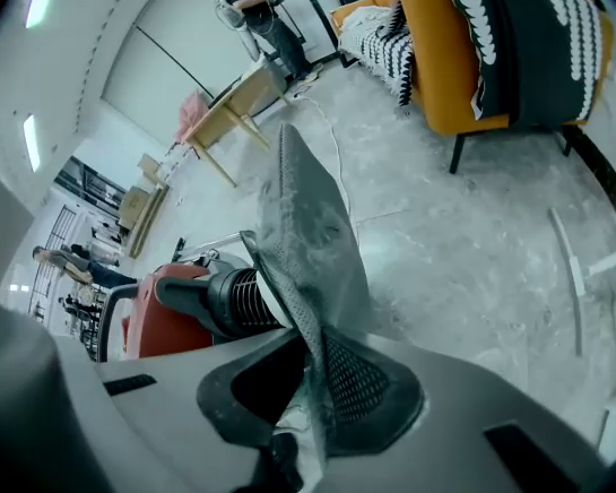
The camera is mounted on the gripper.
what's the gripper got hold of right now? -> it's pinching a piece of grey textured fabric.
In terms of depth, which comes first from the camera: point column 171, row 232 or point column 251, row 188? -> Point column 251, row 188
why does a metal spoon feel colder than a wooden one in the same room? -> metal conducts heat away from your hand faster than wood does.
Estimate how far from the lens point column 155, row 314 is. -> 108 millimeters
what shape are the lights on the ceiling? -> they're long, thin rectangles.
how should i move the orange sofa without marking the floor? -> lift it, don't drag it
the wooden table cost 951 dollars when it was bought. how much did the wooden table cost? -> the wooden table cost 951 dollars.
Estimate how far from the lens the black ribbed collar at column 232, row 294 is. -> 119 millimeters
